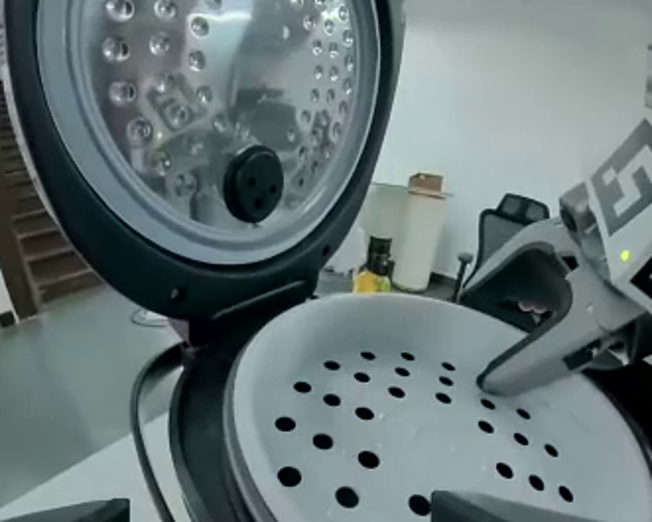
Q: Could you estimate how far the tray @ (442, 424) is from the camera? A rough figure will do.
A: About 13 centimeters
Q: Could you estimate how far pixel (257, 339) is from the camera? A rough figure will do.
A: About 15 centimeters
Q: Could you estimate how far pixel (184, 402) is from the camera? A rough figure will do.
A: About 11 centimeters
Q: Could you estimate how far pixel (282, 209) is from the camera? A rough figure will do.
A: About 21 centimeters
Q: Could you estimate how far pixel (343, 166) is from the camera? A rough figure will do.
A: About 25 centimeters
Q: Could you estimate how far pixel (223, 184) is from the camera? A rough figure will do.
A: About 17 centimeters
